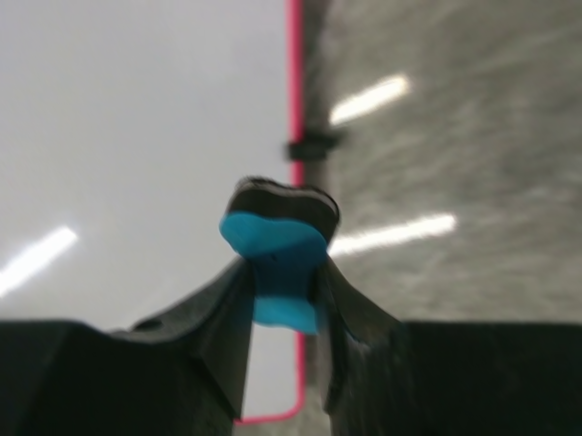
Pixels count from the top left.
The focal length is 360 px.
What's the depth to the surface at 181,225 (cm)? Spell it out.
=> Twenty-seven centimetres.
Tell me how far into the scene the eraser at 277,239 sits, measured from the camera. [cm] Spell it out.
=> Twelve centimetres.
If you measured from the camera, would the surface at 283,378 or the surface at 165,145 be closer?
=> The surface at 165,145.
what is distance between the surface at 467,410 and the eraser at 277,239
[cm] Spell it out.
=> Ten centimetres.
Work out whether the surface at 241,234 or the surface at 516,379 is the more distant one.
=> The surface at 241,234.
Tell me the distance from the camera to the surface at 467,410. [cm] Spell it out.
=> Three centimetres.
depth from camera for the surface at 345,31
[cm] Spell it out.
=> Twenty-three centimetres.
